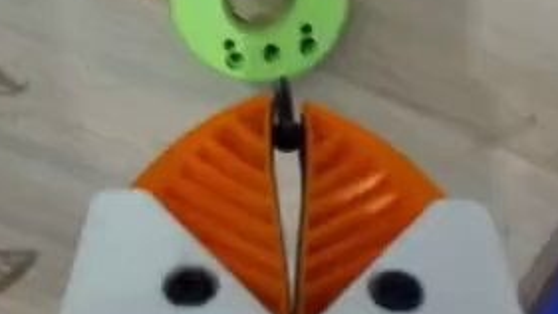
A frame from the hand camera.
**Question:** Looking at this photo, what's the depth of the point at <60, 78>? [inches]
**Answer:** Estimated at 15.3in.

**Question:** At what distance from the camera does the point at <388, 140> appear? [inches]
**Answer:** Its depth is about 15.9in.

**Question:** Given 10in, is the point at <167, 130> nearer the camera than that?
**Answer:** nope

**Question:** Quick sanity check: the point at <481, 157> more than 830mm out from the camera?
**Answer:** nope

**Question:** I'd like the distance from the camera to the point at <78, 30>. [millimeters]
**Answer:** About 378mm.

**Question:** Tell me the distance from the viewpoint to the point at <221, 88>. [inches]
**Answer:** Close to 15.4in.

